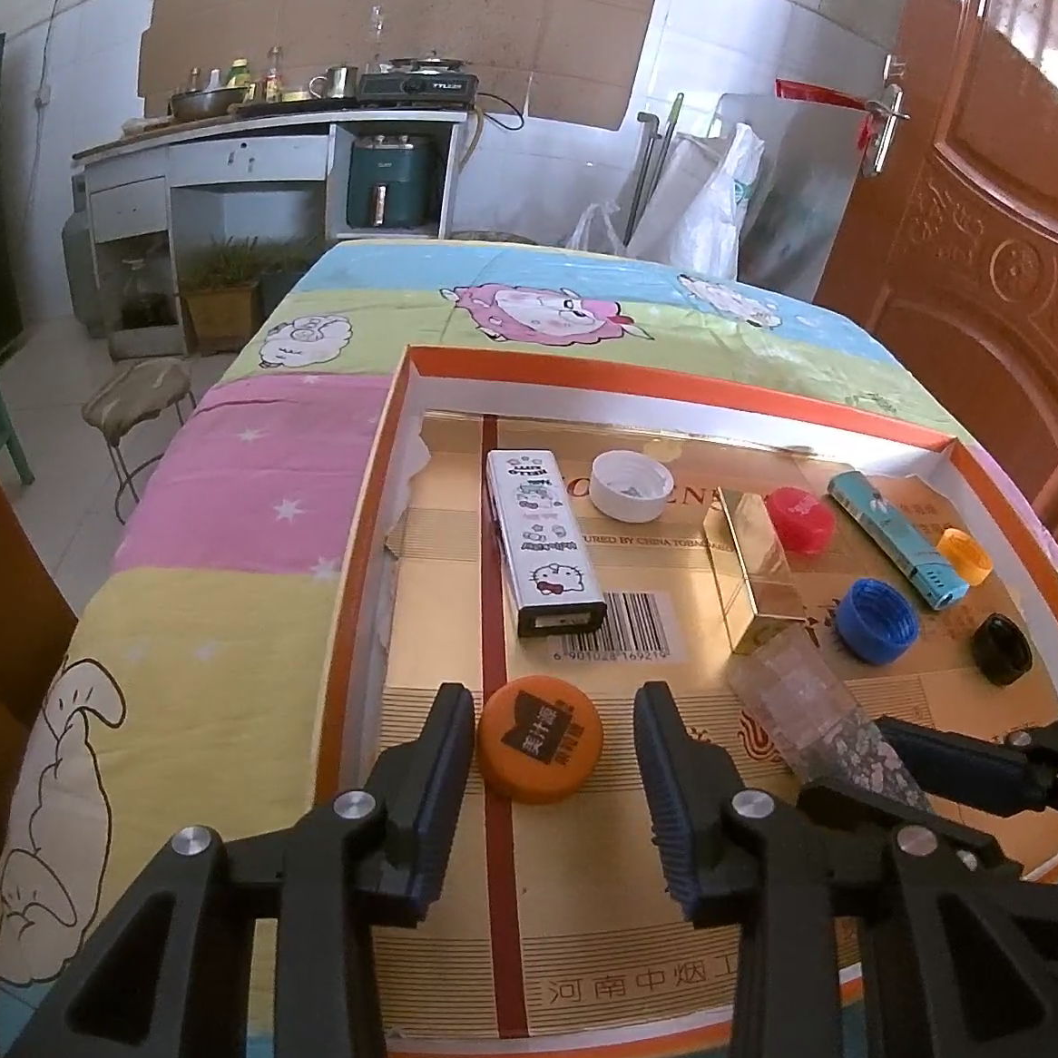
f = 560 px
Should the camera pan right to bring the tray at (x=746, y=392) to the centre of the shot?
yes

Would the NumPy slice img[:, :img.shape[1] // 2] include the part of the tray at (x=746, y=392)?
no

